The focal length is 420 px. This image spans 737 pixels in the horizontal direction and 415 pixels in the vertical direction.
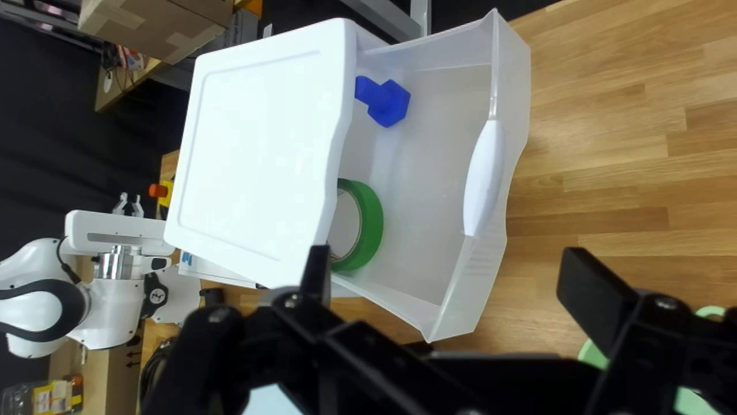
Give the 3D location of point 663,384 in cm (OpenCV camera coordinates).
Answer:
(5.5, 3.3, 8.0)

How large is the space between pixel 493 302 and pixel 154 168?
2116 mm

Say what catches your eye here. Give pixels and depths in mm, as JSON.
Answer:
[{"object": "white handle", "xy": [484, 178], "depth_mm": 310}, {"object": "top drawer", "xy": [438, 172], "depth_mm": 427}, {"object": "blue bolt", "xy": [385, 102], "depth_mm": 444}]

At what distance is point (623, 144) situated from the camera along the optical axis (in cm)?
51.1

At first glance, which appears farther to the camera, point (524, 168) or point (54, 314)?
point (54, 314)

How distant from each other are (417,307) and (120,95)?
1.910m

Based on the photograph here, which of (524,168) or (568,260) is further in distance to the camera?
(524,168)

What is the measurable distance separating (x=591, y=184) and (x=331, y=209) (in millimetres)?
338

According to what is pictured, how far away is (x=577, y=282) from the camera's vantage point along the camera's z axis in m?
0.148

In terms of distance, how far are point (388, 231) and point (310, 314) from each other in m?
0.352

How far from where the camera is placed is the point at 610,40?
0.535m

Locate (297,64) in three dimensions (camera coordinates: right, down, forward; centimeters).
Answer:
(-7.8, -15.9, 46.3)

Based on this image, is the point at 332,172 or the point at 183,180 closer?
the point at 332,172

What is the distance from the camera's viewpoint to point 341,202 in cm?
48.4

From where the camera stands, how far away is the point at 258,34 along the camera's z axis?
265.2 cm

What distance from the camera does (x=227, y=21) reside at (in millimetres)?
1092

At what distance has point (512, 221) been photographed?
59.4 centimetres

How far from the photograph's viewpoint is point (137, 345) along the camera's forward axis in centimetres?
151.8
